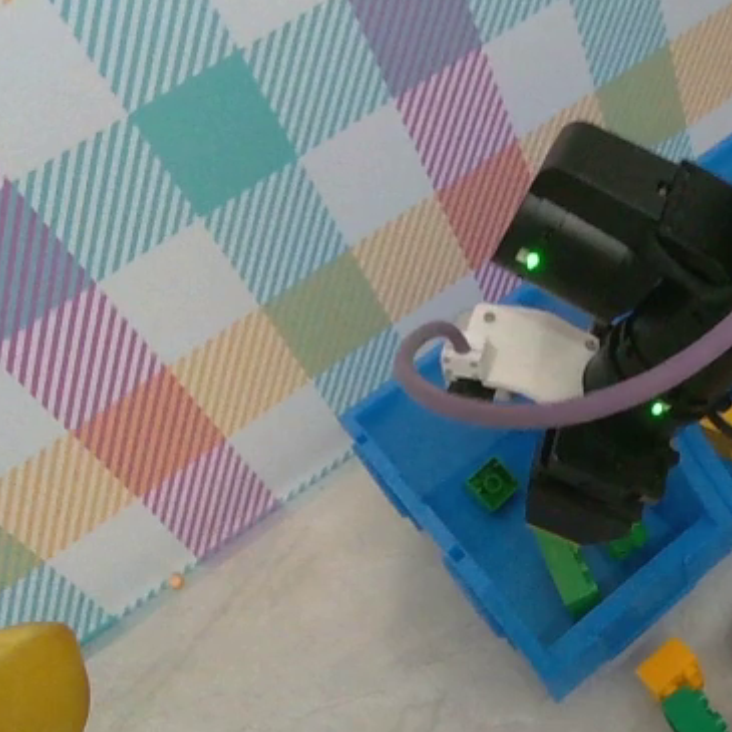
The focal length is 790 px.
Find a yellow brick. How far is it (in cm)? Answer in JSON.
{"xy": [670, 666], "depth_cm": 45.2}
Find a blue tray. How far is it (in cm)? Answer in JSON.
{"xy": [422, 456], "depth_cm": 62.0}
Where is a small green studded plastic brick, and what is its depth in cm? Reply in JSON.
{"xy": [492, 484], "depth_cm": 61.1}
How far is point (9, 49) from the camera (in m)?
0.481
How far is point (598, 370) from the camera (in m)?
0.375
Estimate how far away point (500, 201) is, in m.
0.705
